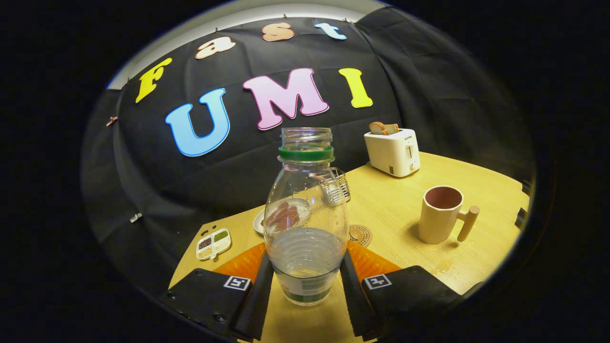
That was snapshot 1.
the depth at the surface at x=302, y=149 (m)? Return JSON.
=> {"result_m": 0.082}
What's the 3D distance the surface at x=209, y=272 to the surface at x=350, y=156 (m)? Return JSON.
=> {"result_m": 0.783}
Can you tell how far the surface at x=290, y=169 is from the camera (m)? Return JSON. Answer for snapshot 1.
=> {"result_m": 0.088}
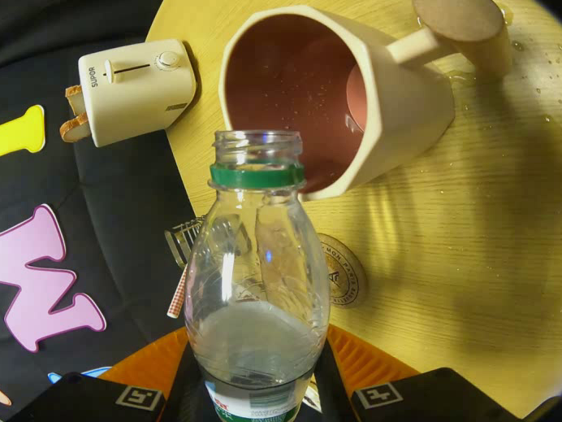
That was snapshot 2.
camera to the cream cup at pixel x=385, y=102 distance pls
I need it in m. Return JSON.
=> {"result_m": 0.061}
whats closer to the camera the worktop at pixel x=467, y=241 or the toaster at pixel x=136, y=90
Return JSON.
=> {"result": "worktop"}
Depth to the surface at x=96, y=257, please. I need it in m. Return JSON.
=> {"result_m": 0.496}
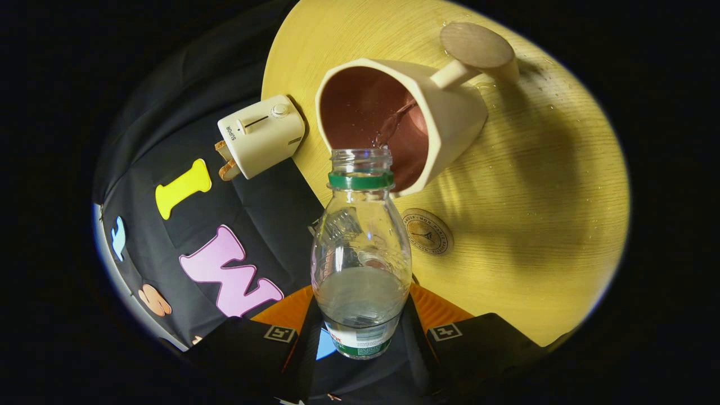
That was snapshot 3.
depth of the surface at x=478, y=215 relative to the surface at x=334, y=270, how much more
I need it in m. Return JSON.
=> {"result_m": 0.085}
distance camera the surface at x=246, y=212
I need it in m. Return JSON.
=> {"result_m": 0.548}
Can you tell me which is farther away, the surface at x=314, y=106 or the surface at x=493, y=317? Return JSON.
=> {"result": "surface at x=314, y=106"}
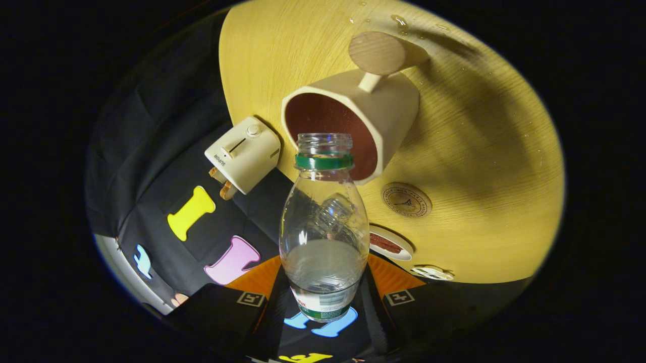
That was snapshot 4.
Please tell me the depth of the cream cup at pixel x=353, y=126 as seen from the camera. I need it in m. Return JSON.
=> {"result_m": 0.153}
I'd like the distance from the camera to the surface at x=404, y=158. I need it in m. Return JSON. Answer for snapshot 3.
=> {"result_m": 0.131}
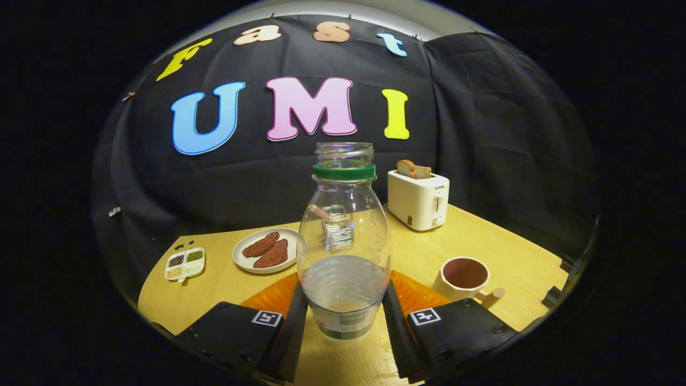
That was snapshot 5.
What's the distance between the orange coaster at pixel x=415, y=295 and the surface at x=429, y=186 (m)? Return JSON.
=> {"result_m": 0.390}
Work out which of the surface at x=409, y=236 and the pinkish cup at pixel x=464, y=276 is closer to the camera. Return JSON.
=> {"result": "pinkish cup at pixel x=464, y=276"}
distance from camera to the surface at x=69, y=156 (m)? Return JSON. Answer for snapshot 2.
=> {"result_m": 0.496}
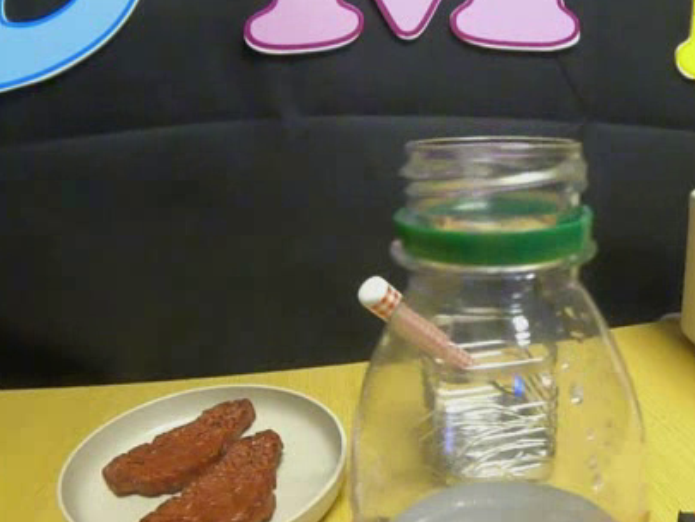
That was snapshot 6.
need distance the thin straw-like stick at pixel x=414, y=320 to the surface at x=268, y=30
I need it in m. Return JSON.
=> {"result_m": 0.488}
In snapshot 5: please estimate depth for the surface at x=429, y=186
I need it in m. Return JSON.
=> {"result_m": 0.424}
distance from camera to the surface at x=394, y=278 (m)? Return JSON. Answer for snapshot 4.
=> {"result_m": 0.090}
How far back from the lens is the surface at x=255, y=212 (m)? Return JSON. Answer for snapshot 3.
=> {"result_m": 0.558}
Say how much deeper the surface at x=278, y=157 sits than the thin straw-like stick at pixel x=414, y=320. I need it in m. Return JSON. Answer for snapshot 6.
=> {"result_m": 0.427}
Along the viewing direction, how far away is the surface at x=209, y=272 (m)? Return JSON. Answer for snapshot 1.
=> {"result_m": 0.064}
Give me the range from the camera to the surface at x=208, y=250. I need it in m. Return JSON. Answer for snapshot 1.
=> {"result_m": 0.346}
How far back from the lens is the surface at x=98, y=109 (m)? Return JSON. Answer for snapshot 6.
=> {"result_m": 0.490}
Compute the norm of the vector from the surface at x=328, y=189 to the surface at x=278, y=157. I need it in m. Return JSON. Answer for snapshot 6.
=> {"result_m": 0.060}
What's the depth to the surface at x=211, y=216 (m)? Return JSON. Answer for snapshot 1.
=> {"result_m": 0.620}
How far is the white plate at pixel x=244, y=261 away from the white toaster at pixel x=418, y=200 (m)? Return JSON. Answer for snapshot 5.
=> {"result_m": 0.489}
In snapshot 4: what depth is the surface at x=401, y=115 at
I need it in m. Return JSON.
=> {"result_m": 0.085}
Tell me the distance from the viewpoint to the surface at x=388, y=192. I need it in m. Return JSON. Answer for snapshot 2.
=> {"result_m": 0.182}
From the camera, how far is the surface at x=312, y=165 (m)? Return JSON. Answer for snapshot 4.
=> {"result_m": 0.082}
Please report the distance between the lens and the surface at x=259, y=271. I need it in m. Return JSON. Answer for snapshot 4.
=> {"result_m": 0.102}
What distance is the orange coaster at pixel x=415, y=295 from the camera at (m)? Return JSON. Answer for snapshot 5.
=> {"result_m": 0.092}
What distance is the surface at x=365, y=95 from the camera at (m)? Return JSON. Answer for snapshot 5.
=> {"result_m": 0.650}
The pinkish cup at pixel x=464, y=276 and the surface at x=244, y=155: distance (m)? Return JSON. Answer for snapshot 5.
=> {"result_m": 0.688}
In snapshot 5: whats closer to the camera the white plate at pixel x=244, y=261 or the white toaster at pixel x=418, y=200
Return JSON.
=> {"result": "white plate"}
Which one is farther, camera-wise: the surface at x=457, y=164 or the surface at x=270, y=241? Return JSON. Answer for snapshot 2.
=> {"result": "surface at x=457, y=164"}
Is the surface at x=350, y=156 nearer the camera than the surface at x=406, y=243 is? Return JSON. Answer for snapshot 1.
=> {"result": false}
